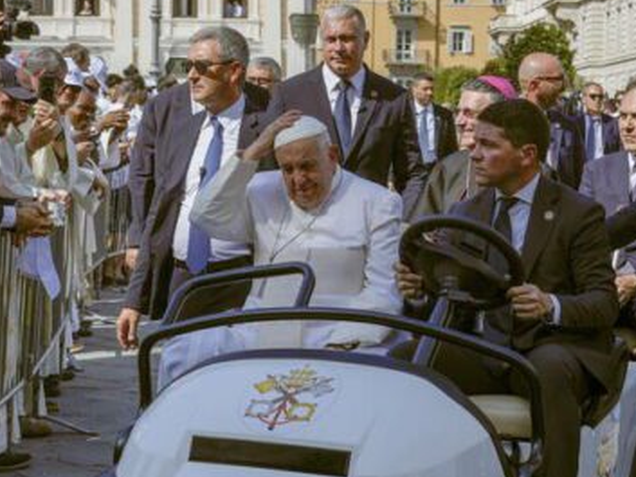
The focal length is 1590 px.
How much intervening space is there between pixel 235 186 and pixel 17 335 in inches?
96.9

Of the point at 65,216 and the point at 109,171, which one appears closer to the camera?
the point at 65,216

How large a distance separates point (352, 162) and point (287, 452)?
14.7 feet

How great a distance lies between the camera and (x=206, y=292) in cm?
586

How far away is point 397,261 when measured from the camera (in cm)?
578

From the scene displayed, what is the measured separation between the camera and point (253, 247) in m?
6.57

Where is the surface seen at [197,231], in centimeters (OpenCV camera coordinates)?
(-56, -3, 738)

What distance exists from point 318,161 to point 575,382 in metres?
1.45

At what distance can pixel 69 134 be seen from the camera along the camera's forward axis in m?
11.5

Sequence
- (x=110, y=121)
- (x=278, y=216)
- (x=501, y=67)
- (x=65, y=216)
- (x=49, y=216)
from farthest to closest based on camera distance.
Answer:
(x=501, y=67) > (x=110, y=121) > (x=65, y=216) > (x=49, y=216) > (x=278, y=216)

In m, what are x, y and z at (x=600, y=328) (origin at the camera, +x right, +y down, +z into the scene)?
(0.97, 0.31, 5.50)

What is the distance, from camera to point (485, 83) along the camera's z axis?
996cm

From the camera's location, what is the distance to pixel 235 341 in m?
4.91

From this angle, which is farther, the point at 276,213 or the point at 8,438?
the point at 8,438

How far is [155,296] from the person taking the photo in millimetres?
7717

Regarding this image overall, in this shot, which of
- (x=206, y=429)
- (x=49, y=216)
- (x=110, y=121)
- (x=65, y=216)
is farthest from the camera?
(x=110, y=121)

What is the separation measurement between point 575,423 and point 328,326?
0.81 metres

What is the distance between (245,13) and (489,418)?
6207 centimetres

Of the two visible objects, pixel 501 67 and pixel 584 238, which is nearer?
pixel 584 238

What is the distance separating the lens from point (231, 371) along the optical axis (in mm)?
4354

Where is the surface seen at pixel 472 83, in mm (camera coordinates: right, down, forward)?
(965, -966, 9881)

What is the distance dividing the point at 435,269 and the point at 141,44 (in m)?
61.5

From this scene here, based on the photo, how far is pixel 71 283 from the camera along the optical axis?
11.1 metres
